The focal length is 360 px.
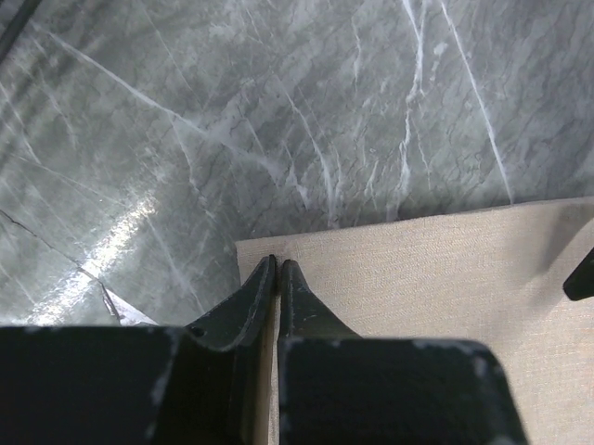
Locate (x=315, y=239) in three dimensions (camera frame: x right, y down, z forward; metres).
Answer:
(0.010, 0.007, 0.180)

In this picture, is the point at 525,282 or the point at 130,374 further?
the point at 525,282

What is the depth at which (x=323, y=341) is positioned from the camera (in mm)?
33

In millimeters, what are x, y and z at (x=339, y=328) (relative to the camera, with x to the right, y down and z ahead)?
(10, 23, 80)

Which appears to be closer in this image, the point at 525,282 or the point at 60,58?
the point at 60,58

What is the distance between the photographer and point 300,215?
0.592 ft

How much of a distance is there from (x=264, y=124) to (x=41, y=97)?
0.299 ft

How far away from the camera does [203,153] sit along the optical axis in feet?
0.538

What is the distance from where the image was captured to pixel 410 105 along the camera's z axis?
189mm

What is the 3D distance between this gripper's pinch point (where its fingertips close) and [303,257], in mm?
32

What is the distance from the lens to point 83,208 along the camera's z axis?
0.504 ft

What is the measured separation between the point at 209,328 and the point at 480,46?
207 millimetres

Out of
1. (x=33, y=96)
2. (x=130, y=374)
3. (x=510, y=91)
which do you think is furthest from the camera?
(x=510, y=91)

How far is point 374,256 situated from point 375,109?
7.6cm

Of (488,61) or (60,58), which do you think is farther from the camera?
(488,61)

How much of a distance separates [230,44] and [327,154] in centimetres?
6.7

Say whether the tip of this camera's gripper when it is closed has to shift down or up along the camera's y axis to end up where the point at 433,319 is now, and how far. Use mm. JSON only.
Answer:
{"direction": "down", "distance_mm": 38}

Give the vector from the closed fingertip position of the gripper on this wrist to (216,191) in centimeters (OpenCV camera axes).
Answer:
(-3.1, -3.3, 1.9)

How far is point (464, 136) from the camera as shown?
20.1cm

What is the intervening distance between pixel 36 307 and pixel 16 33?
11.0 centimetres

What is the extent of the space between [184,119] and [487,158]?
16.6 centimetres

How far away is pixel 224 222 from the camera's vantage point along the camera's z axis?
0.560ft

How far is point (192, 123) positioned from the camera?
0.161m

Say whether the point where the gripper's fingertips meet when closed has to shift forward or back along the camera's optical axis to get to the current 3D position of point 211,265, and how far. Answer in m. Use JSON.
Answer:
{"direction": "forward", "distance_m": 0.022}

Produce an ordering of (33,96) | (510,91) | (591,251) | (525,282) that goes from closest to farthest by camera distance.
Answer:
(33,96) → (591,251) → (510,91) → (525,282)

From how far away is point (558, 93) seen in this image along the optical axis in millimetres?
215

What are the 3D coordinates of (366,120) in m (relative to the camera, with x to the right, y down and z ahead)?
(0.036, -0.053, 0.184)
